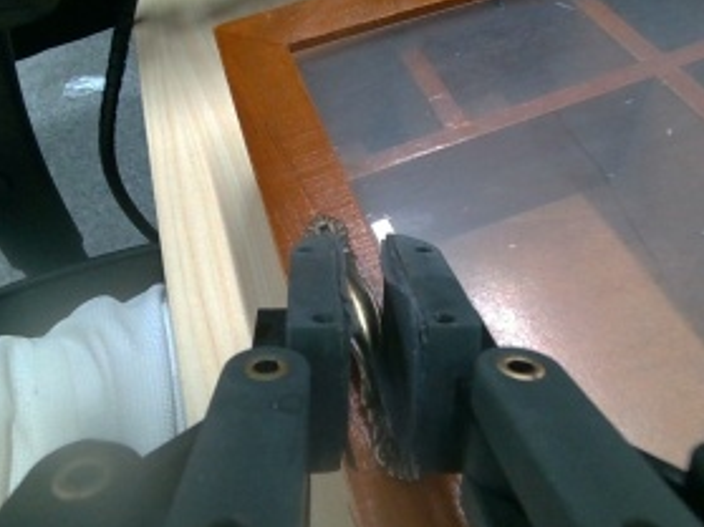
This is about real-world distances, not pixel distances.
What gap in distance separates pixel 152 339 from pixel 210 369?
106mm

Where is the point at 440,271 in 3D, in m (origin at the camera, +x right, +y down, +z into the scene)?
(0.014, 0.001, 0.093)

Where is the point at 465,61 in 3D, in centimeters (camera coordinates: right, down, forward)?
(4.1, -7.4, 20.1)

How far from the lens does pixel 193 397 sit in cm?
19.4

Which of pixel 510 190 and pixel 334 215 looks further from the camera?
pixel 510 190

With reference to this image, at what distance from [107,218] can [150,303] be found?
100.0cm

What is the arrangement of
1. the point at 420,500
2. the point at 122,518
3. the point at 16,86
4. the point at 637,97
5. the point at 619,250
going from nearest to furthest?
the point at 122,518
the point at 420,500
the point at 619,250
the point at 637,97
the point at 16,86

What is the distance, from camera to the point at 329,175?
0.532 ft

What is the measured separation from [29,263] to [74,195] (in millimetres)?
926

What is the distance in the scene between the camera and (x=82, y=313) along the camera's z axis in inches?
12.21

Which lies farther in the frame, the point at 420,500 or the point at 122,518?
the point at 420,500

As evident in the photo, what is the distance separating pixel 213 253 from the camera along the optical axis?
228 millimetres

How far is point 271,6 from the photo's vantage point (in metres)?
0.325

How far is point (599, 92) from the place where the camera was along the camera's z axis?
194mm

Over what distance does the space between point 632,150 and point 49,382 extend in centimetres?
28.3

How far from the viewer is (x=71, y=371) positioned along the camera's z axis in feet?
0.924

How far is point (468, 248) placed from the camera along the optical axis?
16.5cm

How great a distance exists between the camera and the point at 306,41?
0.200 m

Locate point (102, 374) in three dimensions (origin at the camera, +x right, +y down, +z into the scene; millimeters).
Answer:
(-131, 58, 280)

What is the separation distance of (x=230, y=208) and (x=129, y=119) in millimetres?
1219

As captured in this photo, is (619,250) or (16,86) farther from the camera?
(16,86)

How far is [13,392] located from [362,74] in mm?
233

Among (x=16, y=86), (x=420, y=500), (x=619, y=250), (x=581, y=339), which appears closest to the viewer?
(x=420, y=500)
